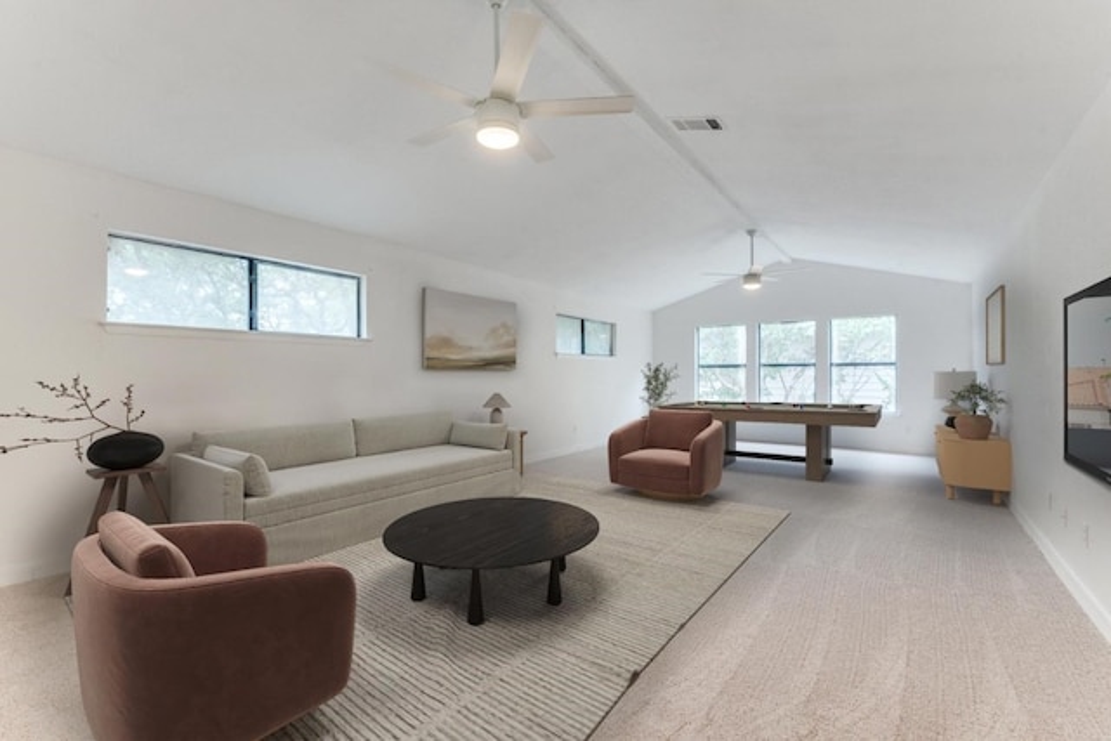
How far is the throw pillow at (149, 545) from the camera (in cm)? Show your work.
Endpoints: (97, 523), (195, 577)
Actual size: about 33.7 cm
Apparent size = sqrt((195 - 97)^2 + (577 - 523)^2) = 112 px
Focal length: about 500 px
Depth = focal length * actual size / apparent size = 500 * 33.7 / 112 = 150.4 cm
